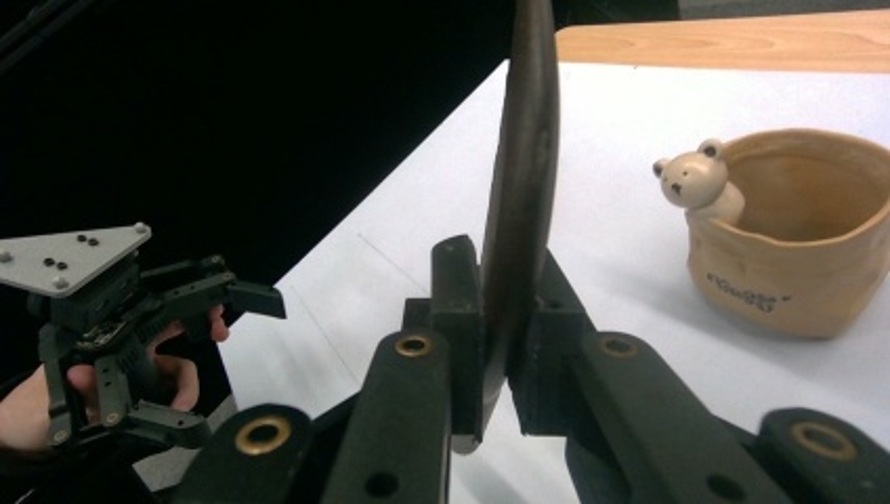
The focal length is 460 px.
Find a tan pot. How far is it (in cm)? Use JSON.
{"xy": [792, 267], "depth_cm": 19.0}
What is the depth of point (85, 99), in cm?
87.2
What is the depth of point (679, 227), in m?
0.305
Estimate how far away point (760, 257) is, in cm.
19.6
